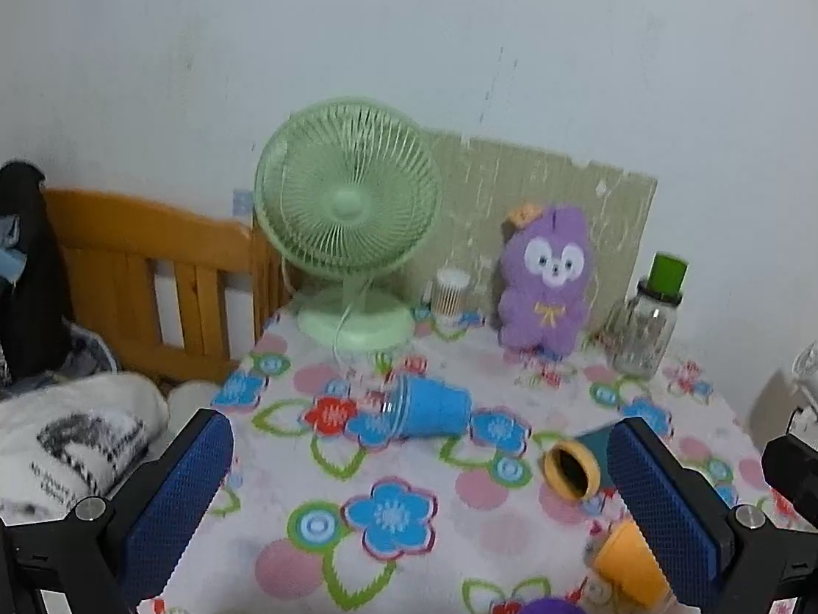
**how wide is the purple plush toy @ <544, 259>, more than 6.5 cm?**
yes

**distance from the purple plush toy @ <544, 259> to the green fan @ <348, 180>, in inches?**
12.4 in

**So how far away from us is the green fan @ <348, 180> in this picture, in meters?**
0.475 m

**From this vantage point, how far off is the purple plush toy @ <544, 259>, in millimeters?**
636 mm

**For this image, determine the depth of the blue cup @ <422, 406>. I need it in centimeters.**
43.7 cm

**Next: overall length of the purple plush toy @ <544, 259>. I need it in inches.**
8.4 in

